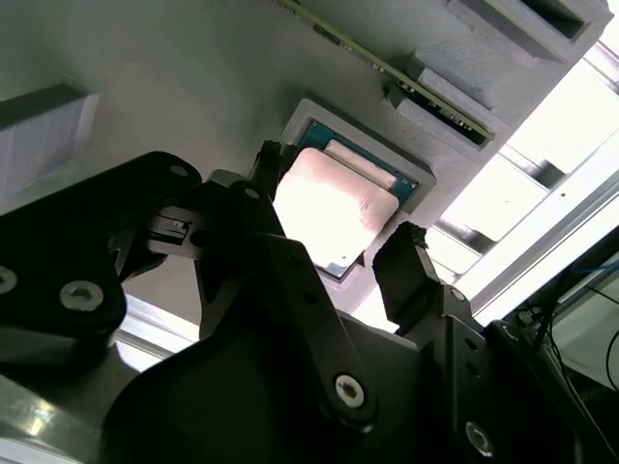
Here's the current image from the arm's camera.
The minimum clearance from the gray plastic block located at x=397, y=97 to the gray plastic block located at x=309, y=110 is 1.1 cm.
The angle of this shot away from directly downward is 32 deg.
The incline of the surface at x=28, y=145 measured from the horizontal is 88 deg.
